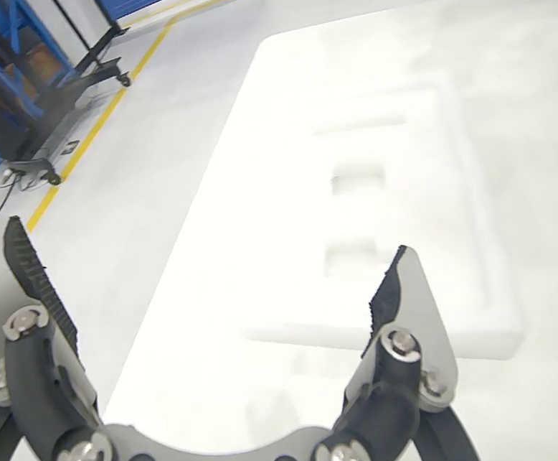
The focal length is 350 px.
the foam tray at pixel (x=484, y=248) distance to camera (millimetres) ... 269
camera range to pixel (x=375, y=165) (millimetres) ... 355
